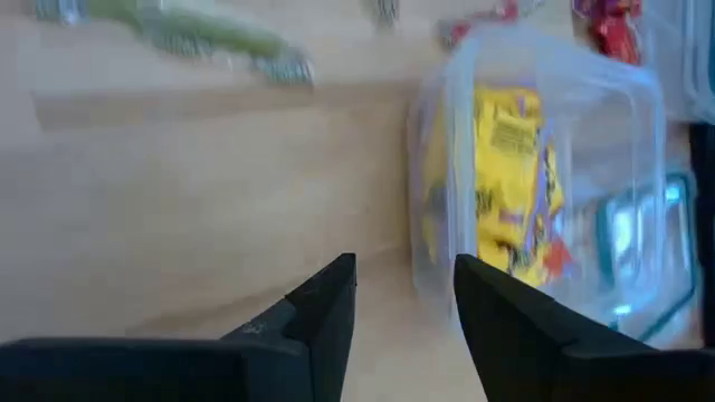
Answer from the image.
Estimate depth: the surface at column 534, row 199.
From where the picture was taken, the surface at column 534, row 199 is about 219 millimetres away.

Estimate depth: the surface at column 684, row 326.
From where the picture was taken, the surface at column 684, row 326 is about 474 millimetres away.

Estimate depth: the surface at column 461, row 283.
From where the picture was taken, the surface at column 461, row 283 is about 95 millimetres away.

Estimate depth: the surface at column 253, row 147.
From where the picture was taken, the surface at column 253, row 147 is about 187 millimetres away.

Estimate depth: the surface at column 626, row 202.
From where the picture was taken, the surface at column 626, row 202 is about 403 millimetres away.

